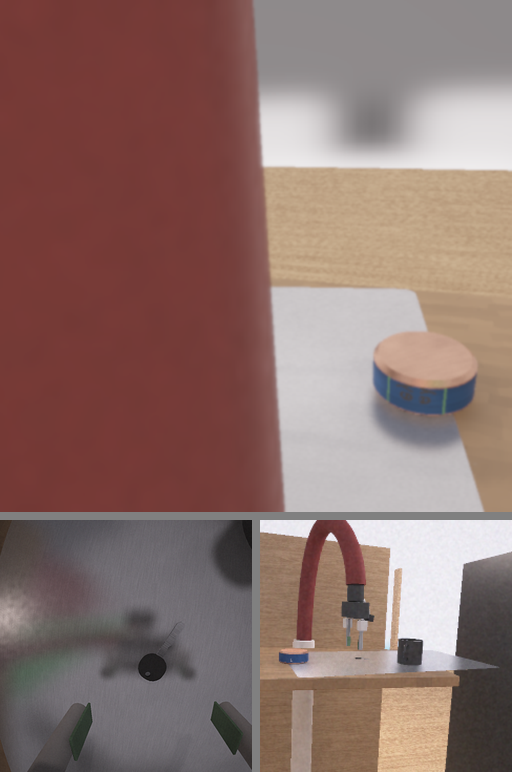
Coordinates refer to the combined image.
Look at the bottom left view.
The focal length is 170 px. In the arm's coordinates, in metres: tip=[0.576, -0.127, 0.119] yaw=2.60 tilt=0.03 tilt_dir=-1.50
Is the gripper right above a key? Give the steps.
Key: pixel (157, 660)
Where the gripper would land: (150, 689)
Error right in the picture ≈ 0.004 m
Error up in the picture ≈ 0.025 m
Picture right, in the arm's axes = (cos(yaw), sin(yaw)) = (cos(2.60), sin(2.60)) = (-0.857, 0.516)
Picture up, in the arm's axes = (-sin(yaw), cos(yaw)) = (-0.516, -0.857)
Move = error right × picture right + error up × picture up = 0.004 × (-0.857, 0.516) + 0.025 × (-0.516, -0.857) = (-0.016, -0.019) m
Goal = tip + move = (0.576, -0.127) + (-0.016, -0.019) = (0.560, -0.146) m
Distance to move = √((-0.016)² + (-0.019)²) = 0.025 m
Lined up (within 0.02 m)? 0.025 ≥ 0.02, so no
